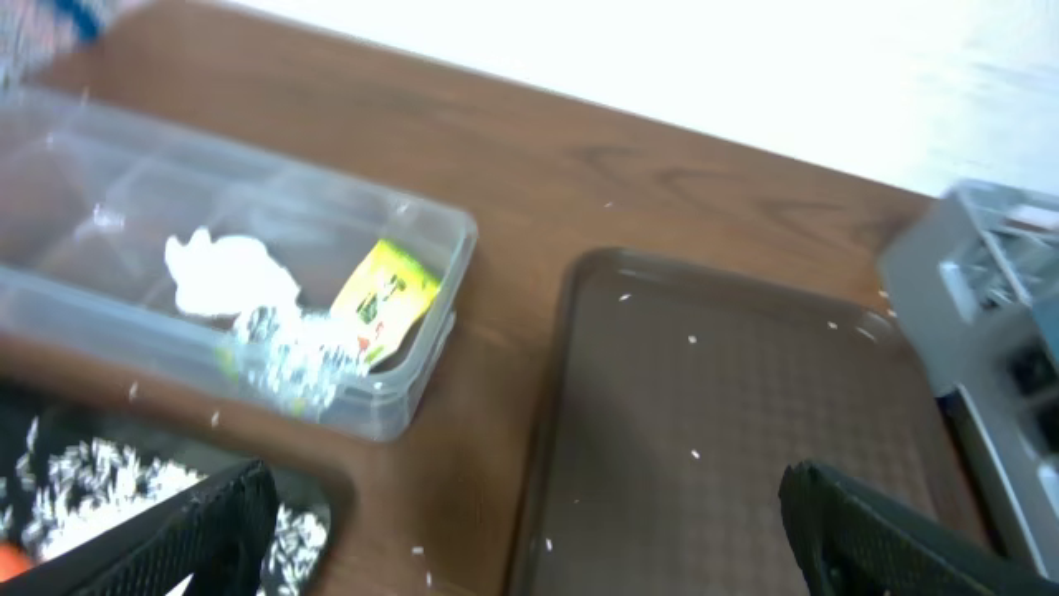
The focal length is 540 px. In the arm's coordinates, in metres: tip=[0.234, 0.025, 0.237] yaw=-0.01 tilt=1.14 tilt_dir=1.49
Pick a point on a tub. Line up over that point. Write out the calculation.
Tub: pixel (100, 307)
Going straight down, the gripper lands: below the image
Error right in the image ~ -0.200 m
Error up in the image ~ 0.134 m
Image right, in the arm's axes = (cos(yaw), sin(yaw)) = (cos(-0.01), sin(-0.01)) = (1.000, -0.010)
Image up, in the arm's axes = (-sin(yaw), cos(yaw)) = (0.010, 1.000)
Move = error right * image right + error up * image up = -0.200 * (1.000, -0.010) + 0.134 * (0.010, 1.000) = (-0.199, 0.136) m
Goal = tip + move = (0.234, 0.025) + (-0.199, 0.136) = (0.035, 0.161) m
Length of the move = sqrt((-0.199)**2 + 0.136**2) = 0.241 m
Lined up already (within 0.02 m)? 0.241 >= 0.02, so no
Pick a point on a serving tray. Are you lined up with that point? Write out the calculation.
Serving tray: pixel (747, 414)
Going straight down, the gripper lands: below the image
Error right in the image ~ 0.197 m
Error up in the image ~ 0.146 m
Image right, in the arm's axes = (cos(yaw), sin(yaw)) = (cos(-0.01), sin(-0.01)) = (1.000, -0.010)
Image up, in the arm's axes = (-sin(yaw), cos(yaw)) = (0.010, 1.000)
Move = error right * image right + error up * image up = 0.197 * (1.000, -0.010) + 0.146 * (0.010, 1.000) = (0.198, 0.144) m
Goal = tip + move = (0.234, 0.025) + (0.198, 0.144) = (0.432, 0.169) m
Length of the move = sqrt(0.198**2 + 0.144**2) = 0.245 m
Lined up (within 0.02 m)? 0.245 >= 0.02, so no
